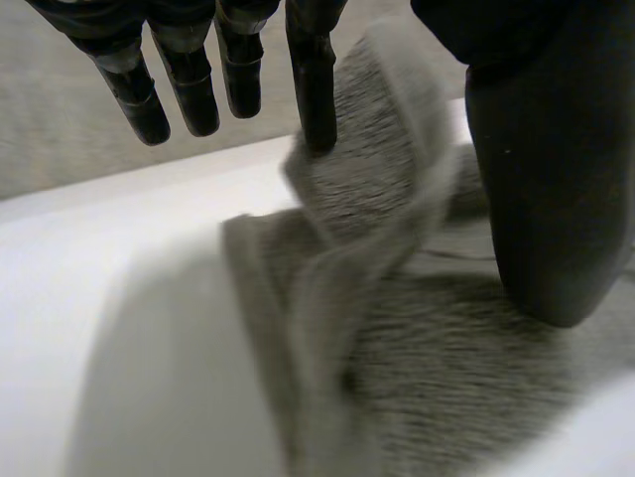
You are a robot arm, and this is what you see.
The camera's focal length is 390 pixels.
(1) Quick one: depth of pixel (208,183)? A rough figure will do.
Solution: 44 centimetres
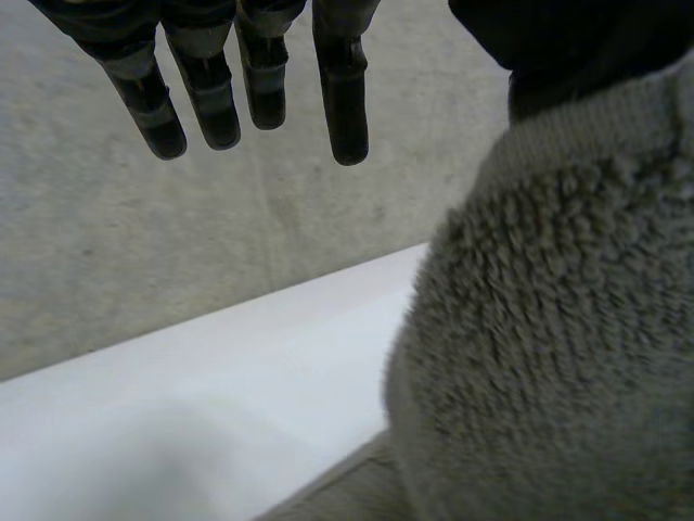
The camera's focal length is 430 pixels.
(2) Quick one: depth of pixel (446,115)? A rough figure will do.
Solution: 81 centimetres
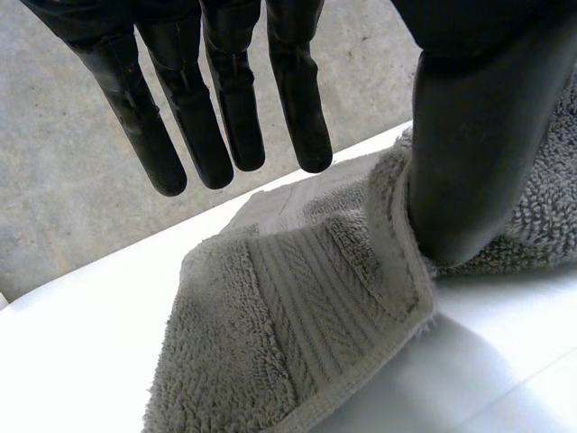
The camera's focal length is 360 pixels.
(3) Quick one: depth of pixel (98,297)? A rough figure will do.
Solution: 41 centimetres
